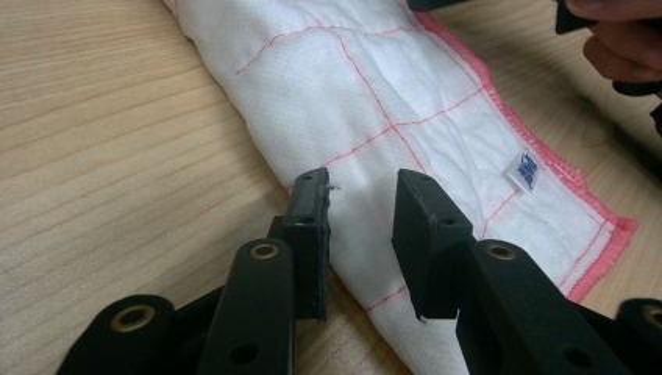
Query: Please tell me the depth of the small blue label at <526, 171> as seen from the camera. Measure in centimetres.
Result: approximately 16.0 centimetres
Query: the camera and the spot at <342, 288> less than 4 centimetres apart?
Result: no
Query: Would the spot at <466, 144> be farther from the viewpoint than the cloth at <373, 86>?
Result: yes
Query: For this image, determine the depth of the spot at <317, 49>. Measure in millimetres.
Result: approximately 108 millimetres
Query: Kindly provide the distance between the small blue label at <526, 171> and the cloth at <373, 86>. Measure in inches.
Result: approximately 3.7 inches
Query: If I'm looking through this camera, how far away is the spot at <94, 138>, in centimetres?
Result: approximately 10.7 centimetres
